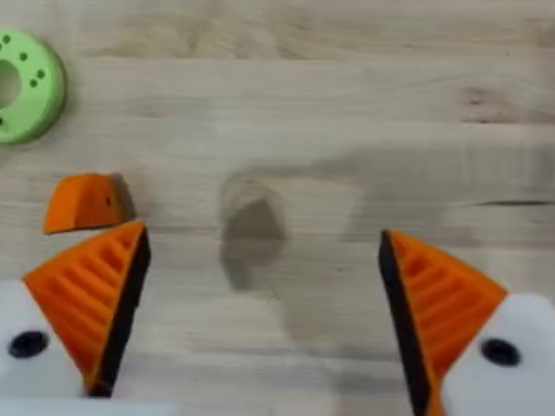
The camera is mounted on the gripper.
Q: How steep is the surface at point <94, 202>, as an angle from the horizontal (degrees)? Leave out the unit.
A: 83
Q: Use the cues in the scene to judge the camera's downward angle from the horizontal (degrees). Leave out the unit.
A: 88
